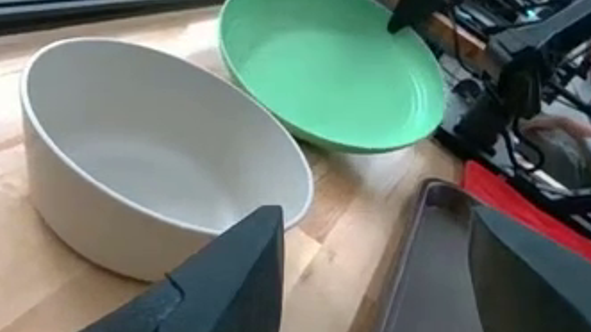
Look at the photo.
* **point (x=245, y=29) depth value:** 58.8 cm
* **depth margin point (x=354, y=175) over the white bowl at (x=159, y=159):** 14.6 cm
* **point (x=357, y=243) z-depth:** 45.7 cm
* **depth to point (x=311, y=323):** 35.9 cm
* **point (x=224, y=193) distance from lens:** 39.8 cm
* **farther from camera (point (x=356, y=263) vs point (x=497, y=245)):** Point (x=356, y=263)
